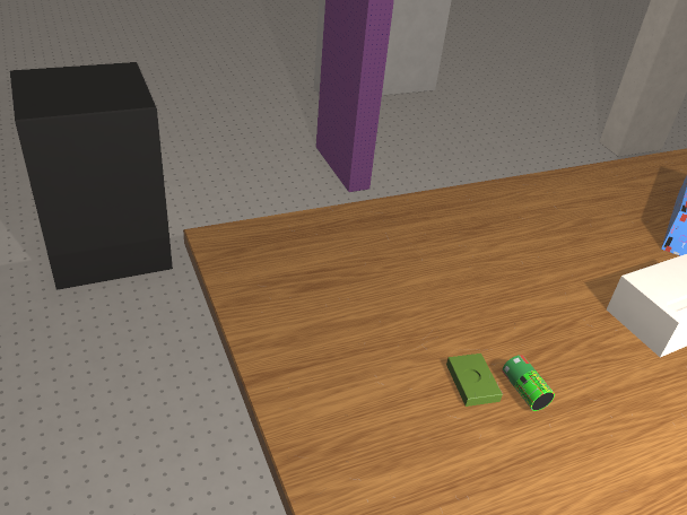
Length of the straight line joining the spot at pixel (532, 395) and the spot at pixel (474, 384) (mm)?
roughly 68 mm

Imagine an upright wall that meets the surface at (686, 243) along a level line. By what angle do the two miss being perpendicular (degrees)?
roughly 90 degrees

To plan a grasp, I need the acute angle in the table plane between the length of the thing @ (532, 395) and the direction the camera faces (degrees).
roughly 27 degrees

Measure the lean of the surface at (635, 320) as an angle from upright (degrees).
roughly 0 degrees

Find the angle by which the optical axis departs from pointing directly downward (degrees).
roughly 52 degrees

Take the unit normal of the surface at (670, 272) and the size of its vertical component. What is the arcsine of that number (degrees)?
roughly 90 degrees

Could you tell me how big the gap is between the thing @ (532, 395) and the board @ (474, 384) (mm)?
roughly 15 mm

